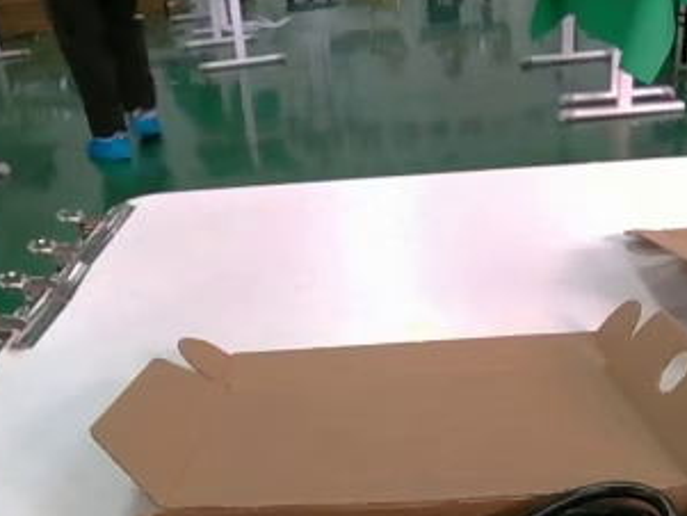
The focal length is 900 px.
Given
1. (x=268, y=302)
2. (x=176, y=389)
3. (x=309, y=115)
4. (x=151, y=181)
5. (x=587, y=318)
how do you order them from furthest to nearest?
(x=309, y=115) > (x=151, y=181) > (x=268, y=302) > (x=587, y=318) > (x=176, y=389)

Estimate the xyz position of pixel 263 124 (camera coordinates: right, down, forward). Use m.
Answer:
(-0.344, -0.571, 3.977)

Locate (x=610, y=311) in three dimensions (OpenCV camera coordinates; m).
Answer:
(0.171, 0.035, 0.569)

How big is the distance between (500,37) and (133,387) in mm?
5050

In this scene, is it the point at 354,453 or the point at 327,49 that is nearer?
the point at 354,453

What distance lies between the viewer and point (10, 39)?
6.055 m

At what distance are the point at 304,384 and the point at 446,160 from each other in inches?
111.57

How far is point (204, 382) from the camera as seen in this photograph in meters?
0.501

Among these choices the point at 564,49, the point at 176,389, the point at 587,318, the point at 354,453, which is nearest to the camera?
the point at 354,453

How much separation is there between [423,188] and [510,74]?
374.2 cm

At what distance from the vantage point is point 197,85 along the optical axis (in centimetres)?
476.2

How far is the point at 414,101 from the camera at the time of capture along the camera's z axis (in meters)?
4.073

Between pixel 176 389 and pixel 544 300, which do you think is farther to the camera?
pixel 544 300

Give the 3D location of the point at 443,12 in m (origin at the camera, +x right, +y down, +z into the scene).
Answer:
(0.662, -1.597, 6.062)

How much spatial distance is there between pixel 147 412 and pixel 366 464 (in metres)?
0.113

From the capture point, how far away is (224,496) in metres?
0.381

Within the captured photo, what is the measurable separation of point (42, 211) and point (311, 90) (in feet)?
5.605

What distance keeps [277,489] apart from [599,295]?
0.295 metres

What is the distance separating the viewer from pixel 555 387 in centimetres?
47.1

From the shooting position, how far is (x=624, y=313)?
0.502 m

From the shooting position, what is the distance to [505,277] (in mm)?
634

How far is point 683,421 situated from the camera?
393mm

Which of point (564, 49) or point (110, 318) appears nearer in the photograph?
point (110, 318)
